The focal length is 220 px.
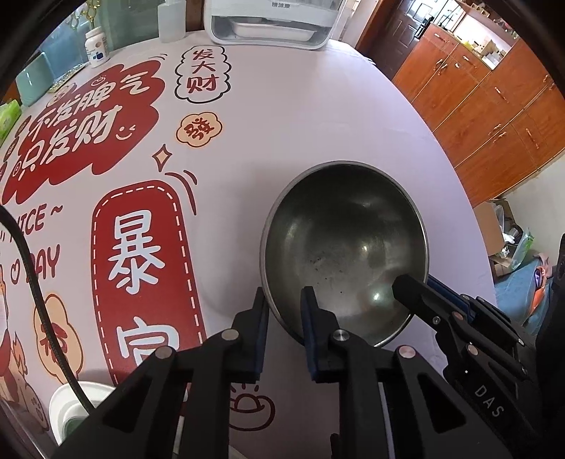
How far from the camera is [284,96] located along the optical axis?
0.798ft

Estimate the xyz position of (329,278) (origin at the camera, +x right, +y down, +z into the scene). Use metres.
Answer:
(0.033, 0.026, 0.143)

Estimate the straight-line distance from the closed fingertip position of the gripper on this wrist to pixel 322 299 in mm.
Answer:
28

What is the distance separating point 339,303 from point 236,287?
0.08 metres

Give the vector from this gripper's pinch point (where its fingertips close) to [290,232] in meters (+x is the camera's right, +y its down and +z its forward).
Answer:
(0.006, -0.039, 0.001)

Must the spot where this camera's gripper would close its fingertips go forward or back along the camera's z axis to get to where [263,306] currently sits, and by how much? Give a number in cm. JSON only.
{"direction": "back", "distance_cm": 2.9}

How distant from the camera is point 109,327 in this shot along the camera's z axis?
12.3cm

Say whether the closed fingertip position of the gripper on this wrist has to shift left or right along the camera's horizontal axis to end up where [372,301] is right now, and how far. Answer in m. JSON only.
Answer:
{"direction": "right", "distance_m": 0.063}

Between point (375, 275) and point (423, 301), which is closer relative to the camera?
point (423, 301)

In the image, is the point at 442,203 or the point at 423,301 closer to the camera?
the point at 423,301

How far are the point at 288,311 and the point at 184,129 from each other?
0.21 m

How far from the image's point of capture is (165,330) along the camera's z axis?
0.14 meters

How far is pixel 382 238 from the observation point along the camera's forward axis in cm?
14.2

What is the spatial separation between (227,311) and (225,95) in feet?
0.82

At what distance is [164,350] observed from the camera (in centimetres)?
6.5

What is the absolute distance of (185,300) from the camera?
14.6cm

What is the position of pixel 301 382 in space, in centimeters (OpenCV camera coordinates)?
(1.6, 11.2, 14.3)

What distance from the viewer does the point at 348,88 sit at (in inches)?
11.42

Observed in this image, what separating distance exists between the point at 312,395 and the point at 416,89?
6.838 feet

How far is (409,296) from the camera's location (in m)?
0.11

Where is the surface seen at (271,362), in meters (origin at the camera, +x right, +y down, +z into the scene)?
(-0.007, 0.092, 0.144)

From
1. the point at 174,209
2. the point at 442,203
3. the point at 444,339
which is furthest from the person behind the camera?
the point at 442,203

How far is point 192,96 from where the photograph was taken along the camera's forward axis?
21.5cm

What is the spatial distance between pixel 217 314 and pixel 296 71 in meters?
0.36

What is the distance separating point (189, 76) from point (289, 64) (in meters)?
0.17

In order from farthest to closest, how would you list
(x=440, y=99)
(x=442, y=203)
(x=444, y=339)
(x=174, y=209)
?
(x=440, y=99), (x=442, y=203), (x=174, y=209), (x=444, y=339)

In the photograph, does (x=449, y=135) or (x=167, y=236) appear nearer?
(x=167, y=236)
